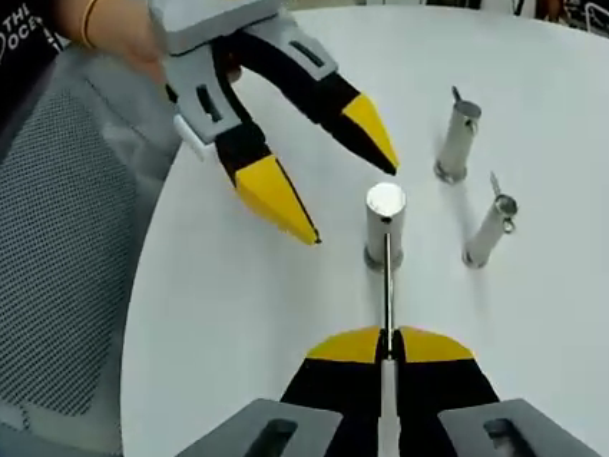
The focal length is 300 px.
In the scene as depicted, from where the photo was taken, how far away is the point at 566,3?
0.985 metres

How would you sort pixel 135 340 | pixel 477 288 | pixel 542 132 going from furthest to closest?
pixel 542 132
pixel 135 340
pixel 477 288

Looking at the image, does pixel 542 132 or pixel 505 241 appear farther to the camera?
pixel 542 132

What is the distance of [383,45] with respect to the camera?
0.335 meters

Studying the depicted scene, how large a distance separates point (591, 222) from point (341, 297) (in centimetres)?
20.7

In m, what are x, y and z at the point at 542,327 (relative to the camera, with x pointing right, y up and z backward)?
(0.143, -0.069, -0.141)

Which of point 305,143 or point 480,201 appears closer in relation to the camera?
point 480,201

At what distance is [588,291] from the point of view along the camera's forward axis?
0.457ft

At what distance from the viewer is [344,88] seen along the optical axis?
15.8 cm

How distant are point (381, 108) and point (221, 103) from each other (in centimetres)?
17.9

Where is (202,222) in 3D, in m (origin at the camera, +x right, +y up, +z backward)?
(-0.082, 0.003, -0.234)

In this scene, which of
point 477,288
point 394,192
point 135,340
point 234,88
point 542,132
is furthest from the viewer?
point 234,88

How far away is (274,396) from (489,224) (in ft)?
0.512

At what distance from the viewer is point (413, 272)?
0.182 m

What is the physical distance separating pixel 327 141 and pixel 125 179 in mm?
215

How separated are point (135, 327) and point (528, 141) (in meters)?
0.369

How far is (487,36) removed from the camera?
0.326 metres

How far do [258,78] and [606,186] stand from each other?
39.9cm

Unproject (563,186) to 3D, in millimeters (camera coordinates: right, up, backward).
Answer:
(213, 30, -184)

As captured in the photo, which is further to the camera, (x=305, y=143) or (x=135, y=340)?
(x=305, y=143)

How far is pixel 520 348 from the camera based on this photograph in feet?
0.457

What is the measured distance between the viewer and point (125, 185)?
278 mm

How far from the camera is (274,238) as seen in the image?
0.704 ft
